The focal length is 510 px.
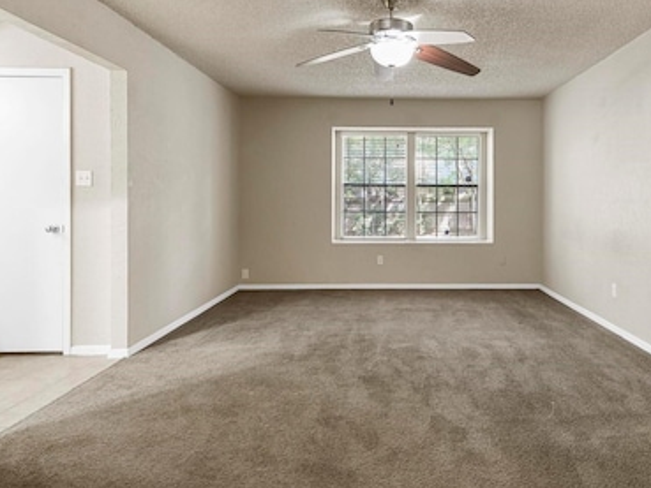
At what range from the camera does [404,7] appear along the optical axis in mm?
3391

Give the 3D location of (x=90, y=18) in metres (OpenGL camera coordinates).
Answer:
(-1.51, 1.50, -3.47)

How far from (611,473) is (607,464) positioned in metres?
0.08

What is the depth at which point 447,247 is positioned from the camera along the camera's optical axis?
6.71 m

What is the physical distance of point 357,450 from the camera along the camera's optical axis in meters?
2.49

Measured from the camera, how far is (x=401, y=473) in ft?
7.39

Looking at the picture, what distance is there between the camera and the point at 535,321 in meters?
4.83

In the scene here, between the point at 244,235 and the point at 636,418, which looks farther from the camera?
the point at 244,235

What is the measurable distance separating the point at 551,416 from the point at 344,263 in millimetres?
4348

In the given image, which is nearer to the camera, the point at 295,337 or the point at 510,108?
the point at 295,337

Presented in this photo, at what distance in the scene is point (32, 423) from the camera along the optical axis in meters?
3.01

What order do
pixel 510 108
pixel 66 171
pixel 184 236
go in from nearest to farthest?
pixel 66 171 → pixel 184 236 → pixel 510 108

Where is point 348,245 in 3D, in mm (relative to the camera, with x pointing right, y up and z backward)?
(348, -4, -6885)

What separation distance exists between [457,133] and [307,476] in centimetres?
541

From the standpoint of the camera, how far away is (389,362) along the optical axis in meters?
3.78

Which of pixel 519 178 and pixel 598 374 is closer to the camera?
pixel 598 374

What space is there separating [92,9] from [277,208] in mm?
3732

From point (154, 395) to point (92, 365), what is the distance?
0.91m

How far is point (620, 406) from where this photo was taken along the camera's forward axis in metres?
2.80

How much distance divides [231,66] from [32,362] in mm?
3066

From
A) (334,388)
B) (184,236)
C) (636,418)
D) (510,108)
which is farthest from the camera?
(510,108)

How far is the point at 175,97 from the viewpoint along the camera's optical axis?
191 inches

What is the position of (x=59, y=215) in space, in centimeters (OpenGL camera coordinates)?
(-199, 24, -418)
